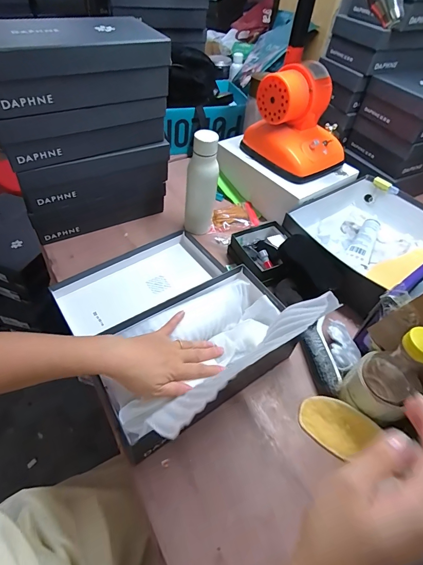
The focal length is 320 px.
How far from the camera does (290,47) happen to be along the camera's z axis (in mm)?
666

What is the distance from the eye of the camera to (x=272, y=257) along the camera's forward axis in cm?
67.8

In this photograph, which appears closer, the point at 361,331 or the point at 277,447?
the point at 277,447

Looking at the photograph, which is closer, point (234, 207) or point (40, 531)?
point (40, 531)

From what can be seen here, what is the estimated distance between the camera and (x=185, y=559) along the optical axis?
0.414 metres

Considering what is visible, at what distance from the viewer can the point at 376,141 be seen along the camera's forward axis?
0.831 metres

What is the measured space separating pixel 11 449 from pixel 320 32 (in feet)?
5.430

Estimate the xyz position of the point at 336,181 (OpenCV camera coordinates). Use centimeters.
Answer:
(29.7, -24.6, 75.3)

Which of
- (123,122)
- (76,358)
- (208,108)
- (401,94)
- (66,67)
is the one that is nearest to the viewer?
(76,358)

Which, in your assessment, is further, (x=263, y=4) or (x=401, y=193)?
(x=263, y=4)

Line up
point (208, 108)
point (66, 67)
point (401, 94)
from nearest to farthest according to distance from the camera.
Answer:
point (66, 67) → point (401, 94) → point (208, 108)

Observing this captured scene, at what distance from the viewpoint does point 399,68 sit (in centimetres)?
76.8

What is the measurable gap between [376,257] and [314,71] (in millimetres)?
437

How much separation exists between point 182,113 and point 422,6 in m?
0.592

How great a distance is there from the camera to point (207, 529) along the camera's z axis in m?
0.429

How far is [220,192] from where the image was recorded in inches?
32.93

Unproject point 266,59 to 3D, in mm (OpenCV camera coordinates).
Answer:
(182, -742, 990)

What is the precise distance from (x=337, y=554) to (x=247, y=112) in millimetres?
1017

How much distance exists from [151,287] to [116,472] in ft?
1.010

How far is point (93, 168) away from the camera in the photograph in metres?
0.603

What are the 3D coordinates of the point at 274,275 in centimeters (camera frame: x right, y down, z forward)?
(13.0, -2.0, 67.0)

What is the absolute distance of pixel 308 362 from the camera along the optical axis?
59.4cm

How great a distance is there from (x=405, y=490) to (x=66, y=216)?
2.196 feet
